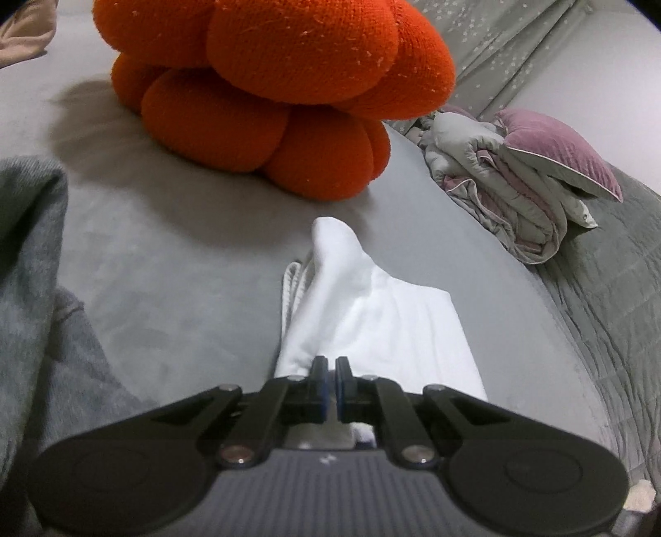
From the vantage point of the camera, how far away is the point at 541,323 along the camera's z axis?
1.807 feet

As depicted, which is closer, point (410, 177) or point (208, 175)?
point (208, 175)

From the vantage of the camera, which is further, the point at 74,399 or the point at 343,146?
the point at 343,146

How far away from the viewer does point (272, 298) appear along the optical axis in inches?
7.42

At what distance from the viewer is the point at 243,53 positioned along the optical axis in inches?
4.91

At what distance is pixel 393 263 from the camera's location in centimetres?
31.2

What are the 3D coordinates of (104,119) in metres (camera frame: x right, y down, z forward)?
(-0.204, -0.159, 0.196)

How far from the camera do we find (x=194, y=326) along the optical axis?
14.5cm

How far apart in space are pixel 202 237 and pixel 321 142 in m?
0.14

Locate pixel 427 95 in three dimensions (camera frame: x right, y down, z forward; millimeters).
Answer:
(75, -147, 189)

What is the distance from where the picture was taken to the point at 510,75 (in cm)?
159.2

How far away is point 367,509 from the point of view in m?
0.04

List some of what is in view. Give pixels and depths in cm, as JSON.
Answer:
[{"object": "orange cushion", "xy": [273, 87], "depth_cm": 15.4}, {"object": "bed", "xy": [186, 269], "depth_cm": 16.4}]

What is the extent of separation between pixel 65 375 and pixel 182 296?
0.08 m

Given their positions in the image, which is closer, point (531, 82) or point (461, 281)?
point (461, 281)

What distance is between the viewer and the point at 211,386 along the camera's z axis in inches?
5.15

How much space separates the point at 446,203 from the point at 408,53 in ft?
1.85

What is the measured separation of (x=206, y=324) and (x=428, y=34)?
0.25 metres
